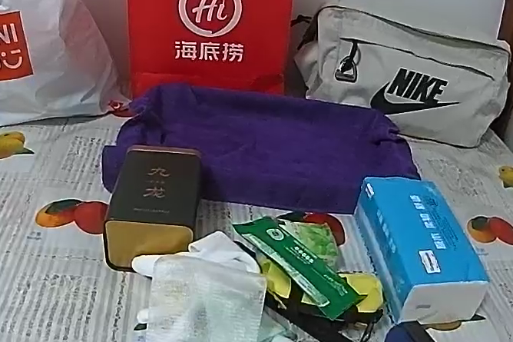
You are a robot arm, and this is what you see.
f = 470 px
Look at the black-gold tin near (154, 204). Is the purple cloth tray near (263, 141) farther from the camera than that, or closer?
Farther.

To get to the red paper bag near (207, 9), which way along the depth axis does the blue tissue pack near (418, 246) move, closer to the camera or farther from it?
Farther.

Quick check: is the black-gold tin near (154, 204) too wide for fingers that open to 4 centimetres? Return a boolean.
True

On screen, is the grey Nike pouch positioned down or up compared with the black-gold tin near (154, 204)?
Up.

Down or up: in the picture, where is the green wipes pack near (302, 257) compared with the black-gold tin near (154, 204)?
Down.

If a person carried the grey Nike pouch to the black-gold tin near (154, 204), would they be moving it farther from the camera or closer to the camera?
Closer.

